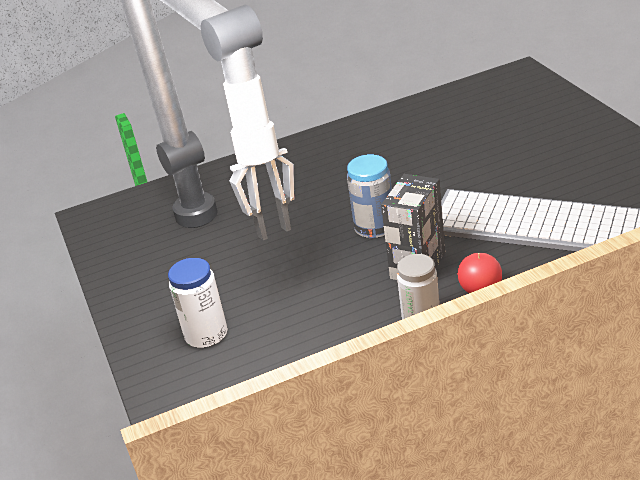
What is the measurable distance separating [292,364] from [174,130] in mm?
915

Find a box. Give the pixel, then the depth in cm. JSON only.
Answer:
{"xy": [413, 220], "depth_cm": 156.8}

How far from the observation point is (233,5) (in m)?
5.092

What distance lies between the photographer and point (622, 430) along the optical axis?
1202 mm

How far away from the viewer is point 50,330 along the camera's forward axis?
3.096 metres

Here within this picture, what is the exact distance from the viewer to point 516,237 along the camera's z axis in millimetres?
1692

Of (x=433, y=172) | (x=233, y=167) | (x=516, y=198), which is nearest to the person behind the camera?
(x=233, y=167)

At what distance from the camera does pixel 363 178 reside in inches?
66.68

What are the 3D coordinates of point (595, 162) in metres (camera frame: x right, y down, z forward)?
(0.529, -0.149, 1.872)

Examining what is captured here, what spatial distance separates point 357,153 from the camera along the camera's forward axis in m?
2.021

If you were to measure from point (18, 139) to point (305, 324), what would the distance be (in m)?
2.945

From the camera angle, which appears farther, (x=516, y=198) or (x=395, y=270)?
(x=516, y=198)

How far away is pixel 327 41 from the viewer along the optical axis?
4.570 meters

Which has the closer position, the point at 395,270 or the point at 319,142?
the point at 395,270

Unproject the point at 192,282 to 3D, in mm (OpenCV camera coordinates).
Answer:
(-198, 66, 1511)

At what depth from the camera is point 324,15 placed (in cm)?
482.2

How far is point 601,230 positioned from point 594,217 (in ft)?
0.138

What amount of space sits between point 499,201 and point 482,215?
0.052m
